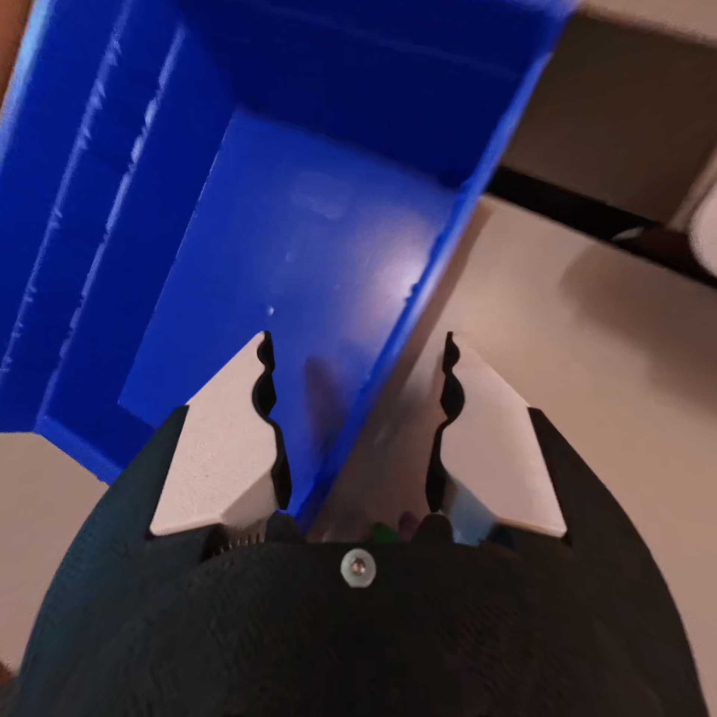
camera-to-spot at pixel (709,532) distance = 17.1 centimetres
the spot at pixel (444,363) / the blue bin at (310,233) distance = 14.5 centimetres
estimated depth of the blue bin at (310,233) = 21.6 centimetres
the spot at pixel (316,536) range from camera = 22.4 centimetres
